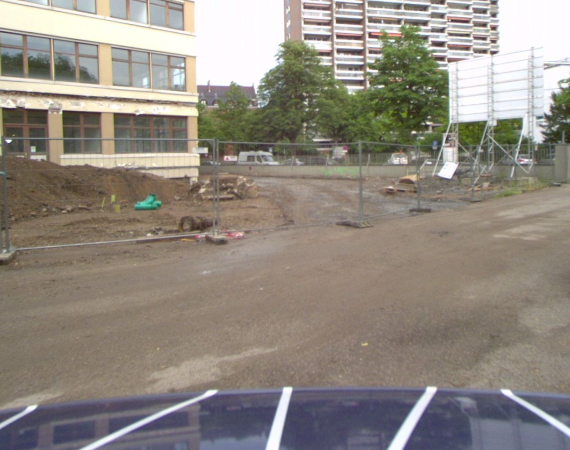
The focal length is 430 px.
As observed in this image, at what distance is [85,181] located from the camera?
15942 mm

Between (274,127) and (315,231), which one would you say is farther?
(274,127)

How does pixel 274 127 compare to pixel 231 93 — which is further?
pixel 231 93

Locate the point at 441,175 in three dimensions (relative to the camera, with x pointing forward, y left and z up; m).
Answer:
(22.30, -8.27, 2.70)

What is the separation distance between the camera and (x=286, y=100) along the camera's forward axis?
4042cm

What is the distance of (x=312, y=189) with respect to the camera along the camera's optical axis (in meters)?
20.5

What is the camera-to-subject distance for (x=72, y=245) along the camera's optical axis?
8899 mm

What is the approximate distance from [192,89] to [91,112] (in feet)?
23.0

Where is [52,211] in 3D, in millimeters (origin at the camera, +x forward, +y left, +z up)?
(13139, 7116, 455)

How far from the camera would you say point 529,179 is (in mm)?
18301

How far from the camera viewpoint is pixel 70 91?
23945 mm

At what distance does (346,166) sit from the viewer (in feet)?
102

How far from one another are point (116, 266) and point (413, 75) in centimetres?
2626

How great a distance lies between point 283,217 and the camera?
1335cm

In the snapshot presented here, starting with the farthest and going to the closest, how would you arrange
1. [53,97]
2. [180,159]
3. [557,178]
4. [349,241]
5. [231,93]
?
[231,93]
[180,159]
[53,97]
[557,178]
[349,241]

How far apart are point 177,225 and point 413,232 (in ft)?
18.5

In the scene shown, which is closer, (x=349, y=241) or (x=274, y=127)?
(x=349, y=241)

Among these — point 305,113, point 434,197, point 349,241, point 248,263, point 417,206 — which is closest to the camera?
point 248,263

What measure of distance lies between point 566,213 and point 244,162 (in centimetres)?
3813

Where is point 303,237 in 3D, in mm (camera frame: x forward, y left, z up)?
(8783, -376, -225)

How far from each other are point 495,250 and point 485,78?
18847mm

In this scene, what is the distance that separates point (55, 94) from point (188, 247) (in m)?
20.2

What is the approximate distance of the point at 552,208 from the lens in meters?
12.0
